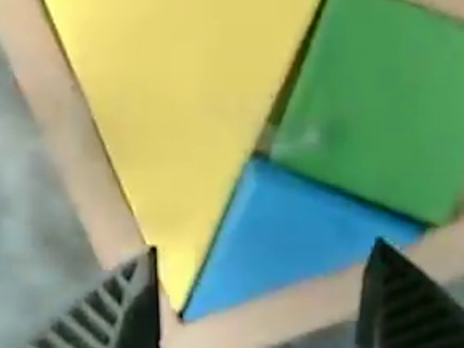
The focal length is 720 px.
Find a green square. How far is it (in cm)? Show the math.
Position in the image: (394, 99)
Opposite edges: (358, 195), (428, 9)
Size in pixels = √((428 − 358)² + (195 − 9)²) = 199 px
Actual size ≈ 3.6 cm
Depth = focal length × actual size / size in pixels = 720 × 3.6 / 199 = 13.0 cm
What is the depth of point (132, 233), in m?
0.138
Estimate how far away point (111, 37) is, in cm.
13.1
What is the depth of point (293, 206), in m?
0.134
